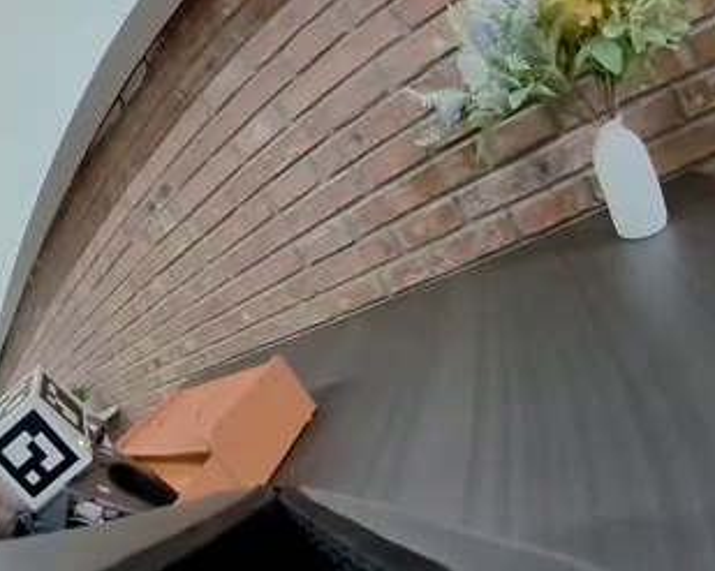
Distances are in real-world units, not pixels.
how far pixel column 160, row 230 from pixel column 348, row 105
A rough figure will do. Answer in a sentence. It's about 53 cm.
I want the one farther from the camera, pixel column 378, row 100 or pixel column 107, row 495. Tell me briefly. Probably pixel column 378, row 100.
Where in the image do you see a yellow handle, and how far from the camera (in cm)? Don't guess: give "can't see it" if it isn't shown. can't see it
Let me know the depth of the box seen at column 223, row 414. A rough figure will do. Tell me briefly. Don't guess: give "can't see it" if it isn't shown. Roughly 29 cm from the viewpoint.
